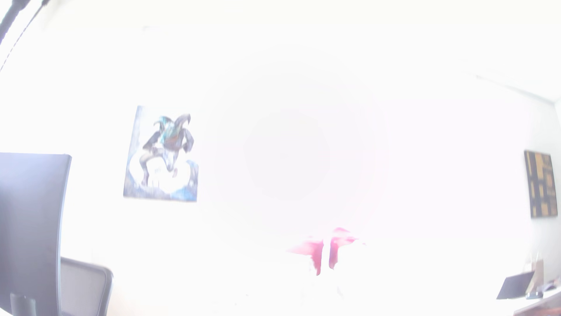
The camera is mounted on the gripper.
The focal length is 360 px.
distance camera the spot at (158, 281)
1.325 metres
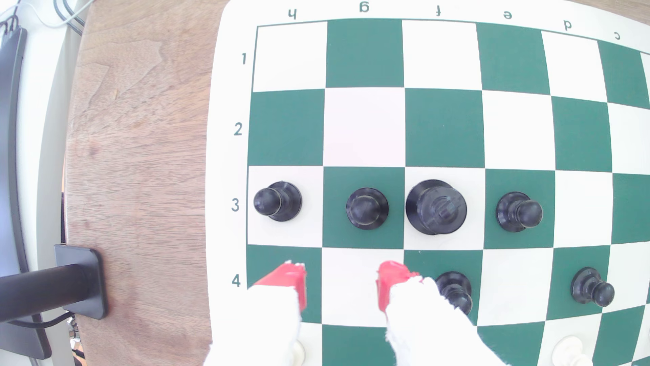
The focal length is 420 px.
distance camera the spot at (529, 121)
0.182 metres
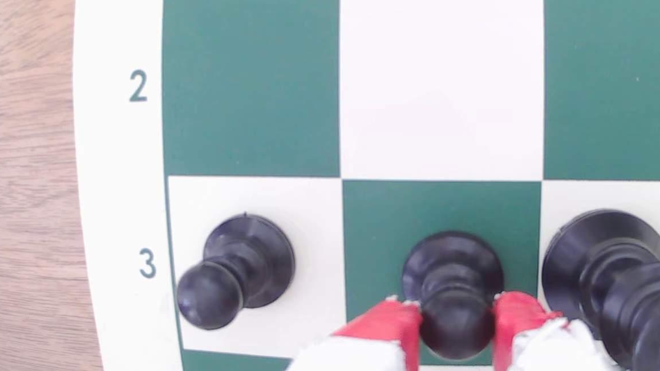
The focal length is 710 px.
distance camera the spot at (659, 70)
0.119 metres
